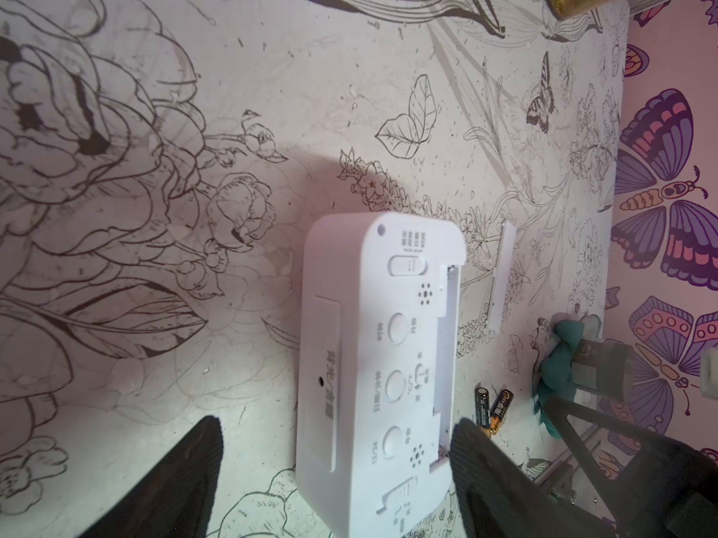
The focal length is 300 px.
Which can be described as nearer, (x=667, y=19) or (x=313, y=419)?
(x=313, y=419)

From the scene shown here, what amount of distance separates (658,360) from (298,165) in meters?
0.701

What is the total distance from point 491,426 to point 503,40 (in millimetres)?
329

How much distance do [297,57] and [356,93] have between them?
3.8 cm

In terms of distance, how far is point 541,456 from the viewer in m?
0.405

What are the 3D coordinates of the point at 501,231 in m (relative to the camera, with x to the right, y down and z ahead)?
(0.131, -0.033, 0.291)

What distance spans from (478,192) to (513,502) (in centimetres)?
22.5

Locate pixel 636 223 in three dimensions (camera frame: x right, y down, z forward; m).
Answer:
(0.499, -0.078, 0.583)

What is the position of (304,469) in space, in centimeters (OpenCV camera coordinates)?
(-2.6, 8.8, 14.2)

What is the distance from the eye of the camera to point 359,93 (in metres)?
0.167

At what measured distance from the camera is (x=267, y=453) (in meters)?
0.143

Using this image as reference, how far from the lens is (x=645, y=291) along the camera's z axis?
56.8 cm

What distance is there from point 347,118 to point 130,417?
0.521ft

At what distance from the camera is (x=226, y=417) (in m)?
0.128

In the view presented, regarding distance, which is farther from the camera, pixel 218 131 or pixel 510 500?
pixel 218 131

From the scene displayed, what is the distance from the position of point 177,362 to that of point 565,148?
46.6 cm

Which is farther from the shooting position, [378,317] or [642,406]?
[642,406]

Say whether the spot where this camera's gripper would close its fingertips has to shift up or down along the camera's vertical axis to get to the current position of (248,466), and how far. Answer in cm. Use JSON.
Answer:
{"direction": "down", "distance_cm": 3.6}

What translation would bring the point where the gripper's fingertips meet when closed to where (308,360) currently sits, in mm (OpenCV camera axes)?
(-17, -10, 41)

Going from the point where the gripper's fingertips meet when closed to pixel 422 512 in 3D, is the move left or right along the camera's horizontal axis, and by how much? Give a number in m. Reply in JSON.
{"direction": "right", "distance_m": 0.037}

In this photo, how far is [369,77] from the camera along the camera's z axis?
171 millimetres

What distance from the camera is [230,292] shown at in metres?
0.126

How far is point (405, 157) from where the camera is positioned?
196 millimetres

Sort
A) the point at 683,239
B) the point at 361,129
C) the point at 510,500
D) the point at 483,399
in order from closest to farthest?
the point at 510,500 → the point at 361,129 → the point at 483,399 → the point at 683,239

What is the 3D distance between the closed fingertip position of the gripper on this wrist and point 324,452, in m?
0.039

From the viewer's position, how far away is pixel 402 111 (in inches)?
7.50

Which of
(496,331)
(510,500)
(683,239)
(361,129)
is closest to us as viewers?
(510,500)
